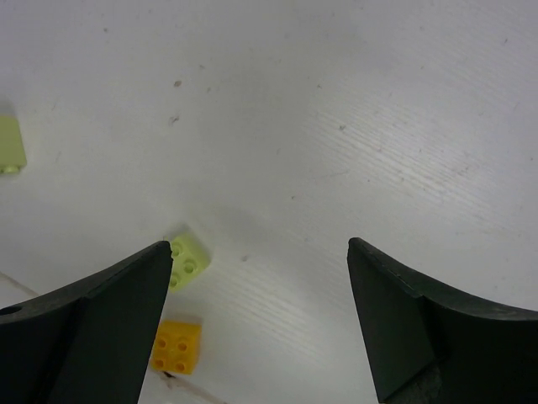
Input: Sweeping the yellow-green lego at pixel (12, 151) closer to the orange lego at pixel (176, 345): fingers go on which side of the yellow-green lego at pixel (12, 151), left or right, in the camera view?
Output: left
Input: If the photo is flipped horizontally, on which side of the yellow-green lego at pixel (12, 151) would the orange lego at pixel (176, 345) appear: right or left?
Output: left
